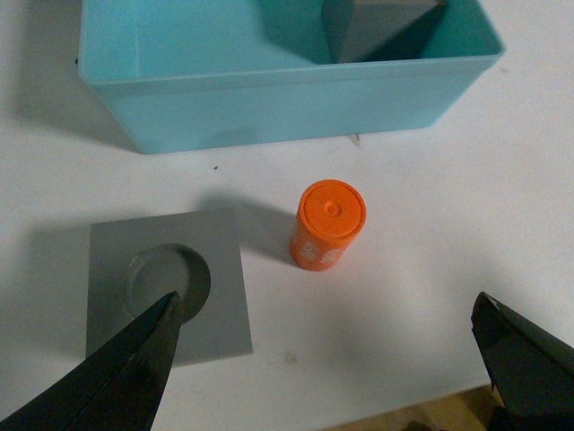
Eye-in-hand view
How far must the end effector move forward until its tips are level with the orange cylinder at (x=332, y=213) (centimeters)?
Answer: Approximately 12.6 cm
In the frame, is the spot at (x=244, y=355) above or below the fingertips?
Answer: Below
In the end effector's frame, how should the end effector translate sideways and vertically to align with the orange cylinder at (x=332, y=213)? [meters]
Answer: 0.021 m right, then 0.043 m down
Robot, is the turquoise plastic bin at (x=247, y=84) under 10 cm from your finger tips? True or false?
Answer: False
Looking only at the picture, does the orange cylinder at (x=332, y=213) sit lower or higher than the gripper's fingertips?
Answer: Higher
